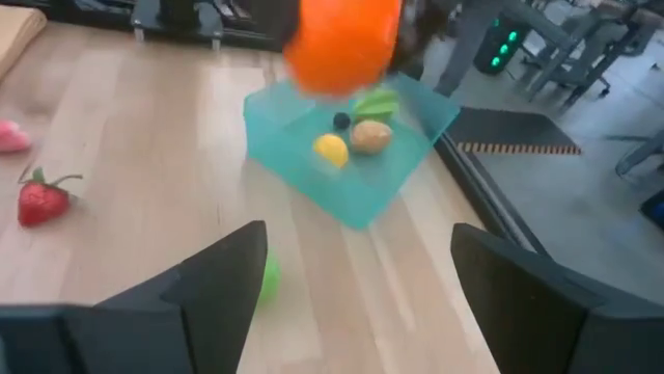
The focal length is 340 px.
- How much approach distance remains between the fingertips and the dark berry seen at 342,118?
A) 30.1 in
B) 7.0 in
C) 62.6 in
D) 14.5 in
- D)
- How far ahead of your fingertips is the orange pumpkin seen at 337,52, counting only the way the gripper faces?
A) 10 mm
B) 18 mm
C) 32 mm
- C)
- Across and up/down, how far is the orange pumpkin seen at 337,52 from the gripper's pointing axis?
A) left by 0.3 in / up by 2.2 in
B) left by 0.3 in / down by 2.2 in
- A)
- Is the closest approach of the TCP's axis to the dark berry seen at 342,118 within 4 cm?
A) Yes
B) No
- A)
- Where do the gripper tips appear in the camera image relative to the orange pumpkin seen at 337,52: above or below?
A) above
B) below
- B)
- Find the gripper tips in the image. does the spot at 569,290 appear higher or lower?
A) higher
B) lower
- B)
